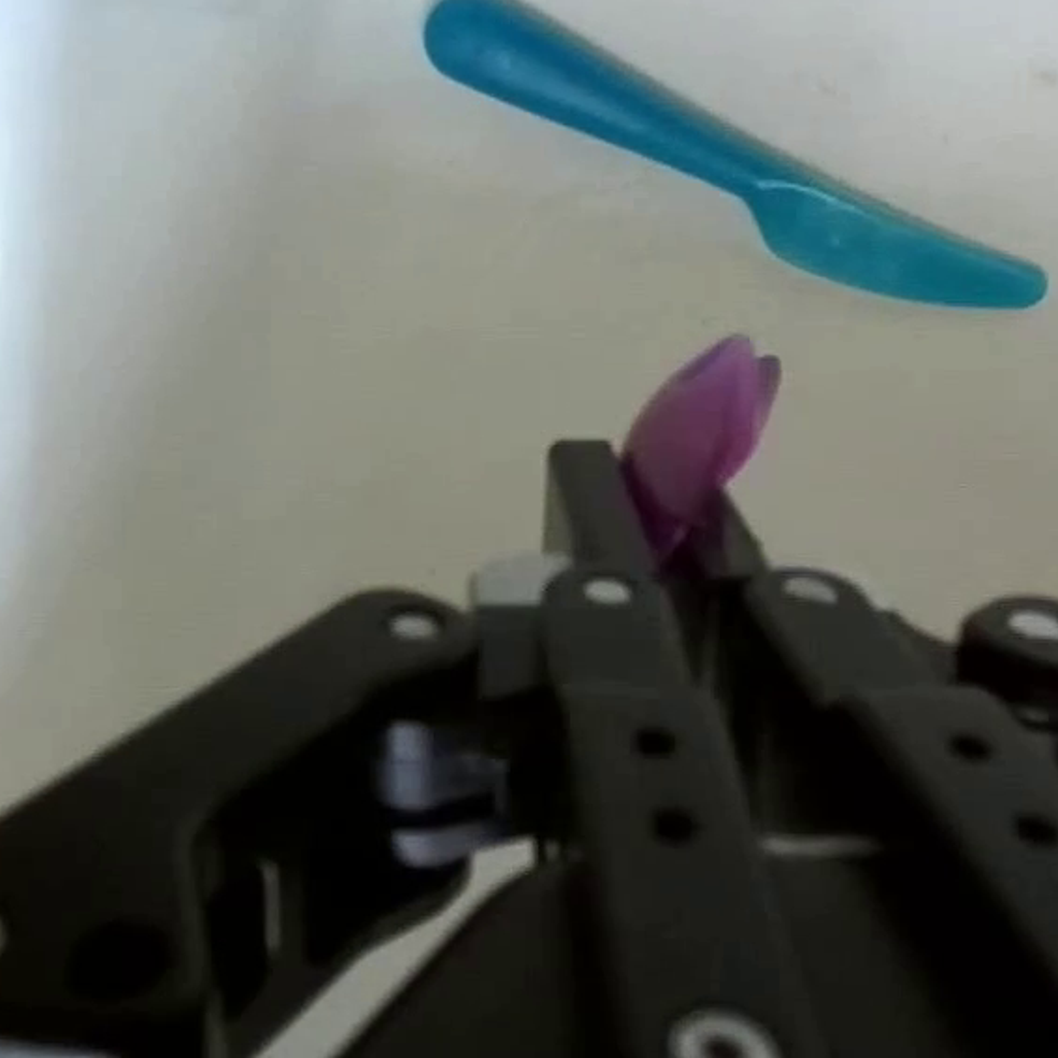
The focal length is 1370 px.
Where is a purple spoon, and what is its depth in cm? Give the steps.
Pixel: (705, 415)
Opposite edges: (649, 402), (736, 472)
Size in pixels = sqrt((736 - 649)^2 + (472 - 402)^2) = 112 px
True size: about 1.3 cm
Distance from the camera = focal length * true size / size in pixels = 1370 * 1.3 / 112 = 15.9 cm
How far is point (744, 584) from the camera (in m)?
0.131
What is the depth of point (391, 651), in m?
0.116
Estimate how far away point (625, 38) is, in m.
0.333
